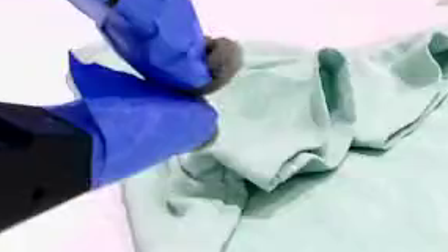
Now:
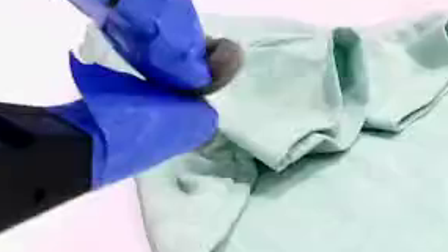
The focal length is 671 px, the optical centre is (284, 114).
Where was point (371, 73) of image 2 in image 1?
[357, 92]
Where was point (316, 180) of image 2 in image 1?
[306, 199]
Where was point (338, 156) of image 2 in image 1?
[327, 175]
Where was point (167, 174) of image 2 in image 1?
[157, 197]
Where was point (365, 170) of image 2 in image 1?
[354, 188]
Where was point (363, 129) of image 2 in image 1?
[351, 148]
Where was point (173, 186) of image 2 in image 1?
[163, 210]
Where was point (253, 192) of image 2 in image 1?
[244, 213]
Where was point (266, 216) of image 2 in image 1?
[257, 236]
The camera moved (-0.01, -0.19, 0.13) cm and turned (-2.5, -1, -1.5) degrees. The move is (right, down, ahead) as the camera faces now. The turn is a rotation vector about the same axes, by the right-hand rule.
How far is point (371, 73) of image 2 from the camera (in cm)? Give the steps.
Match in image 1: (357, 92)
Lens distortion: too large to triangulate
Depth by eye ≈ 21.6 cm
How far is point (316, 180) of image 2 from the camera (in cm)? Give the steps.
Match in image 1: (306, 199)
Lens distortion: too large to triangulate
Depth by eye ≈ 17.6 cm
